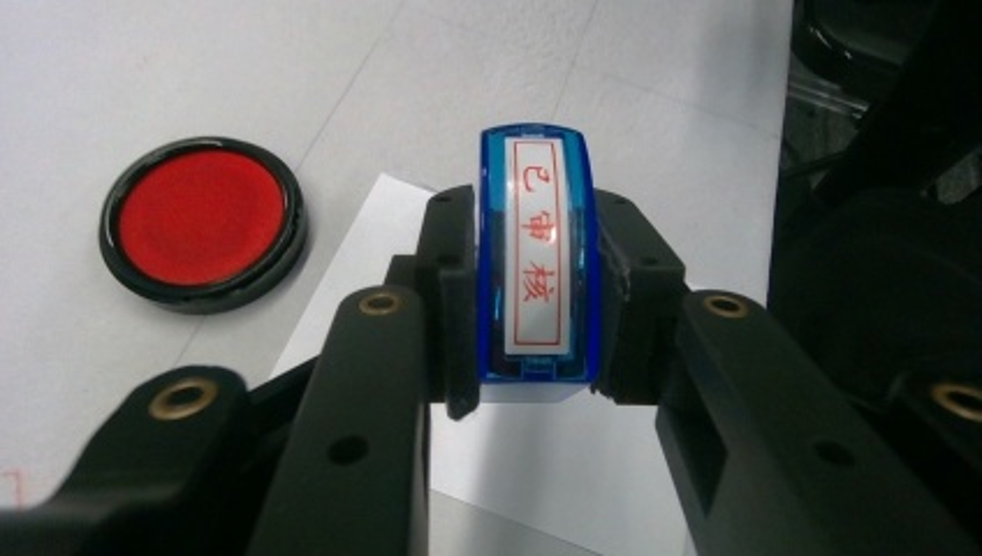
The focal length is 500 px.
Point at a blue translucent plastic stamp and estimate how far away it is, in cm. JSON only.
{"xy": [536, 244], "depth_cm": 9.6}
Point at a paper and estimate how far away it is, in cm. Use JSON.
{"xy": [554, 464], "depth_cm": 16.9}
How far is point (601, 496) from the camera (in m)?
0.166
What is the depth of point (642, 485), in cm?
16.9
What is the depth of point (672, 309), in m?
0.086
